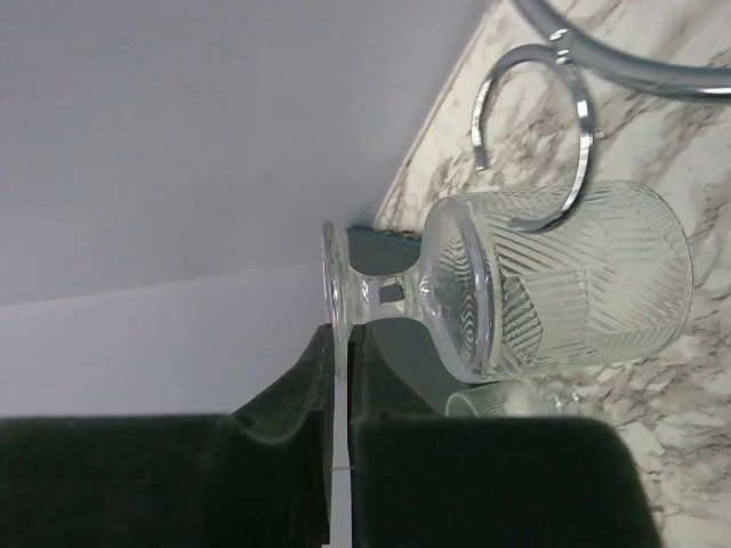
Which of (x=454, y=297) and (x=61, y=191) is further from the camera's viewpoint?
(x=61, y=191)

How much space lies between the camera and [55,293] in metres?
0.856

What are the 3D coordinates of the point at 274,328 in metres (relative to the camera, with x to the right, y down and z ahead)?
(-0.199, 0.107, 0.944)

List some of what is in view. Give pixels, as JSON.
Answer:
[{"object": "clear ribbed wine glass", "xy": [571, 287]}]

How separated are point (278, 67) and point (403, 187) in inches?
11.90

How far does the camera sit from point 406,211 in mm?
747

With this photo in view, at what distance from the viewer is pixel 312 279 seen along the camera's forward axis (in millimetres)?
1010

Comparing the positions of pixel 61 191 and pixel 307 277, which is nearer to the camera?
pixel 61 191

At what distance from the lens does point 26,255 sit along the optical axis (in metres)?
0.718

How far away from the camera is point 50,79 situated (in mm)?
444

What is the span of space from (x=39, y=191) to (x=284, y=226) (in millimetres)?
383

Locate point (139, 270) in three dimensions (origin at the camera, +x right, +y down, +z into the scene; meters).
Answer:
(-0.441, -0.014, 0.856)

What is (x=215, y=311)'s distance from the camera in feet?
3.036

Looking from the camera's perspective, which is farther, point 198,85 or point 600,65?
point 198,85

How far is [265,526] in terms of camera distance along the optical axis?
47mm

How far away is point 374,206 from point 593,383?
21.29 inches

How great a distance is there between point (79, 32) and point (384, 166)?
1.459 ft

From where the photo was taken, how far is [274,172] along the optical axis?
685 millimetres
